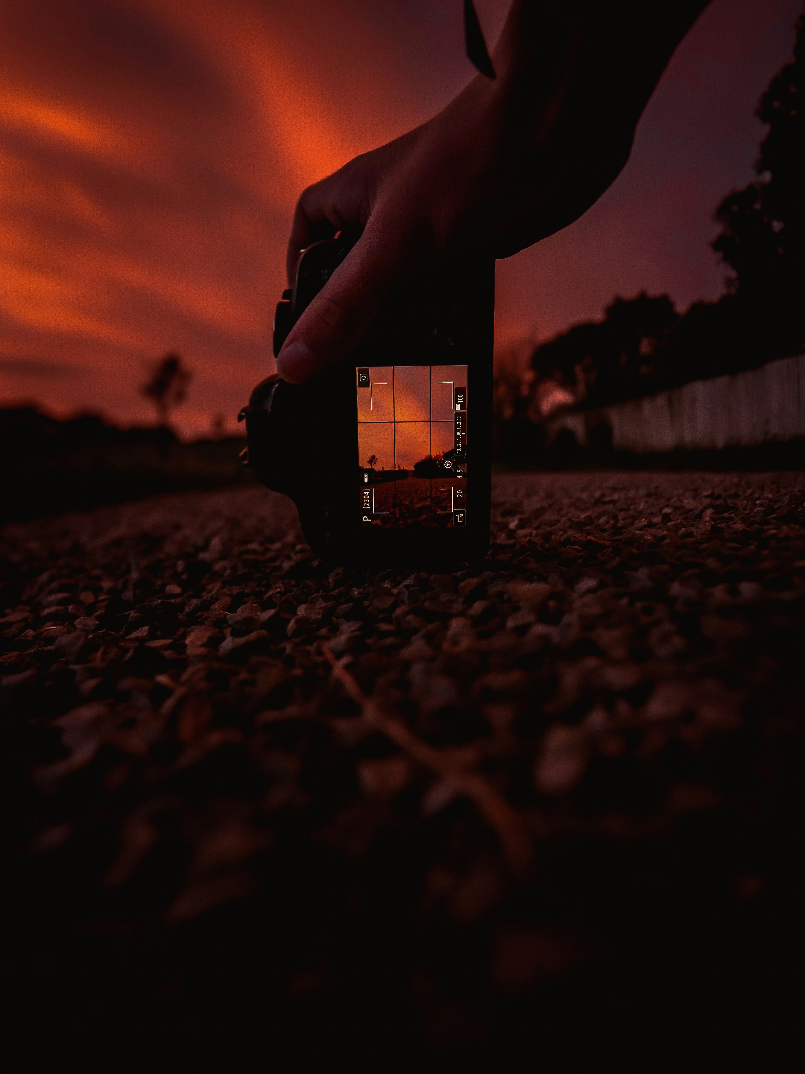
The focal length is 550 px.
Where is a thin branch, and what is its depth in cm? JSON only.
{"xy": [447, 772], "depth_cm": 11.6}
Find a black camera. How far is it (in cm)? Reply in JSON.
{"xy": [386, 422], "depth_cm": 22.5}
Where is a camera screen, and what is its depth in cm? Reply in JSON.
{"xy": [411, 445], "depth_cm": 22.4}
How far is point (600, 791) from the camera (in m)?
0.110
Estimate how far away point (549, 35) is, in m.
0.169
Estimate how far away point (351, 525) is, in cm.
23.1
